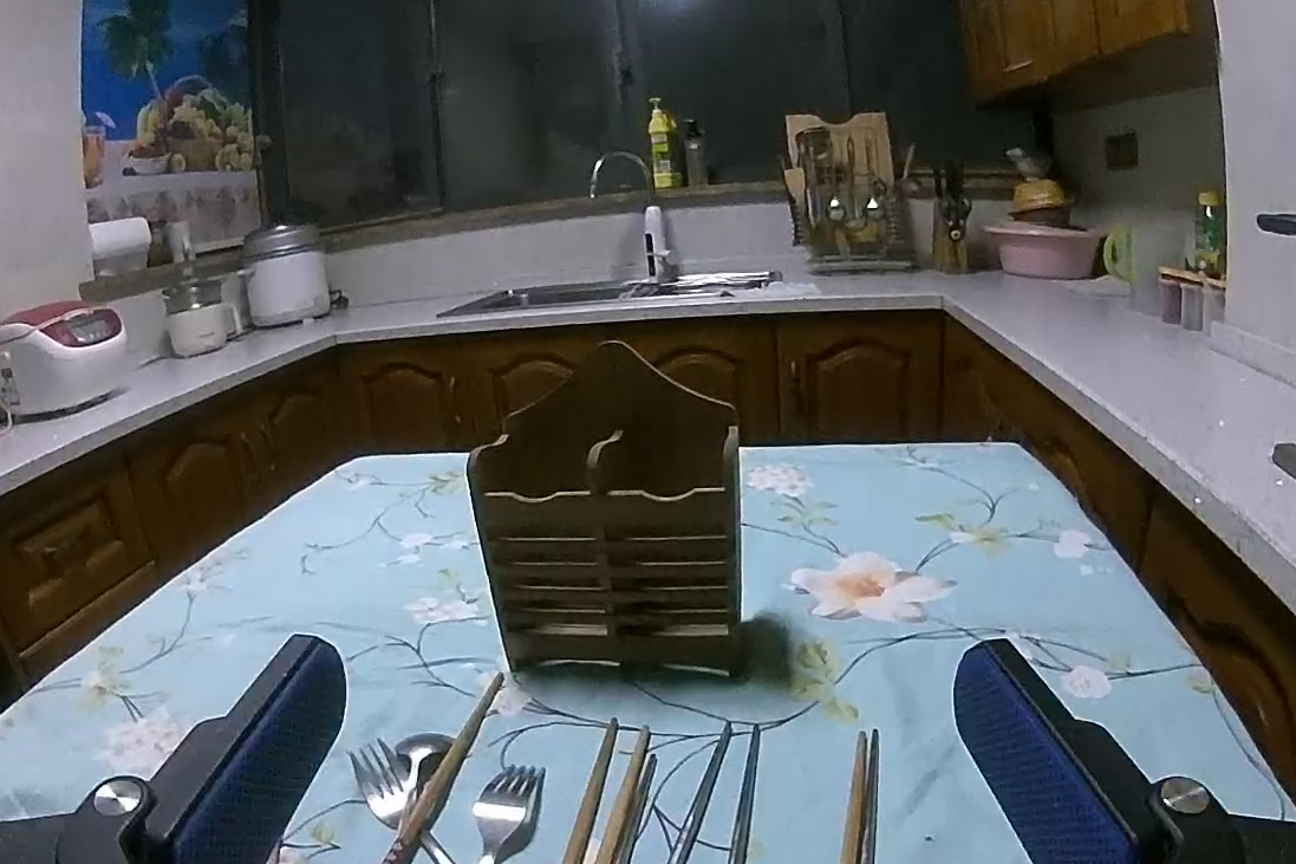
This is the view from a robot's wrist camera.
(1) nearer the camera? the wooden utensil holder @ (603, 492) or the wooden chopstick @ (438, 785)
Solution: wooden chopstick
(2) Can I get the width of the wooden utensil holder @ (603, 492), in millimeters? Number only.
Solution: 143
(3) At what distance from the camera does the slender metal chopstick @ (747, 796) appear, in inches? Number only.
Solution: 12.1
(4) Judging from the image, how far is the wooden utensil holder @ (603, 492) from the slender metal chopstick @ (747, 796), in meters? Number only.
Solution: 0.171
